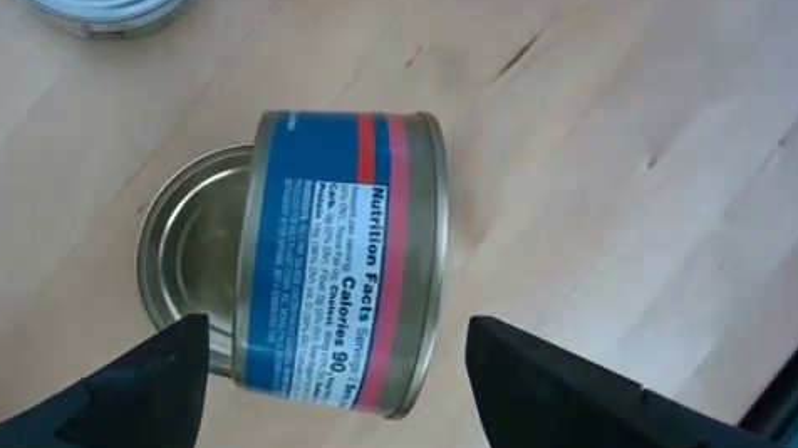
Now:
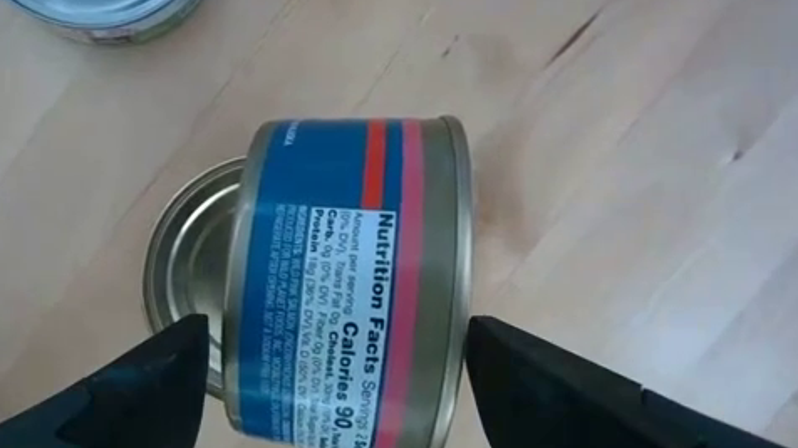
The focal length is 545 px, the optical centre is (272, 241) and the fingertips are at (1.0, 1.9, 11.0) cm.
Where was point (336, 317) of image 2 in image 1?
[336, 273]
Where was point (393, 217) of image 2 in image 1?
[384, 190]
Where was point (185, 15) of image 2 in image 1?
[176, 16]
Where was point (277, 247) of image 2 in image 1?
[286, 214]
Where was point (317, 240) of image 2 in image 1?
[321, 209]
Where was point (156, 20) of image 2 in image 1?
[151, 18]
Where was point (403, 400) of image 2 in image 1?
[389, 349]
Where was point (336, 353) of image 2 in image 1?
[335, 303]
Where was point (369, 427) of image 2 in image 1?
[360, 370]
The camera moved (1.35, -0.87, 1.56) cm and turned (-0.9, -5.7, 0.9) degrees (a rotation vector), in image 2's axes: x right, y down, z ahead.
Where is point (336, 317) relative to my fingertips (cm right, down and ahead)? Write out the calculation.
Same point in image 1: (336, 273)
Lens distortion: small
Without the rotation = (336, 273) rotated by (0.9, 5.7, -0.9) degrees = (392, 263)
Disparity in x = 392 − 336 = 56 px
Pixels from centre = 392 − 272 = 120 px
Depth = (focal length × move right − pixels from centre × move ahead) / disparity = (545 × 1.35 − 120 × 1.56) / 56 = (735.75 − 187.2) / 56 = 548.55 / 56 = 9.8 cm
Right of the camera = (x − centre x) × depth / focal length = (336 − 272) × 9.8 / 545 = 1.2 cm
Down from the camera = (y − centre y) × depth / focal length = (317 − 241) × 9.8 / 545 = 1.4 cm
Offset = (right, down, depth) − fingertips = (1.2, 1.4, 9.8) − (1.0, 1.9, 11.0) = (0.2, -0.5, -1.2) cm
Between the fingers? yes
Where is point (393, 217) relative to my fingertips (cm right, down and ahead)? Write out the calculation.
Same point in image 1: (384, 190)
Lens distortion: small
Without the rotation = (384, 190) rotated by (0.9, 5.7, -0.9) degrees = (441, 178)
Disparity in x = 441 − 393 = 48 px
Pixels from centre = 441 − 272 = 169 px
Depth = (focal length × move right − pixels from centre × move ahead) / disparity = (545 × 1.35 − 169 × 1.56) / 48 = (735.75 − 263.64) / 48 = 472.11 / 48 = 9.8 cm
Right of the camera = (x − centre x) × depth / focal length = (393 − 272) × 9.8 / 545 = 2.2 cm
Down from the camera = (y − centre y) × depth / focal length = (217 − 241) × 9.8 / 545 = -0.4 cm
Offset = (right, down, depth) − fingertips = (2.2, -0.4, 9.8) − (1.0, 1.9, 11.0) = (1.2, -2.3, -1.2) cm
Between the fingers? no
